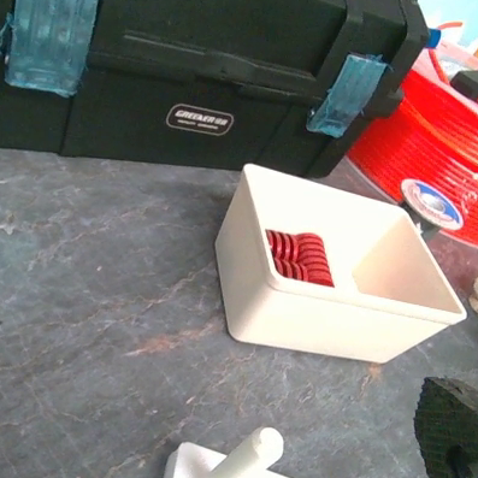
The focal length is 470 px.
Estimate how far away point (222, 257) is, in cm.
35.1
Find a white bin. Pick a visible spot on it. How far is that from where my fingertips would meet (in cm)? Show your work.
Where the fingertips would meet: at (198, 426), depth ~ 9.5 cm
White bin: at (269, 313), depth ~ 28.8 cm
Forward = object depth - fingertip depth = 28.8 - 9.5 = 19.3 cm
Right of the fingertips ~ 4.5 cm
Down from the fingertips ~ -0.2 cm
Total distance = sqrt(forward**2 + right**2 + down**2) = sqrt(19.3**2 + 4.5**2 + (-0.2)**2) = 19.8 cm
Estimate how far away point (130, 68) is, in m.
0.334
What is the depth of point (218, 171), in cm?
46.2
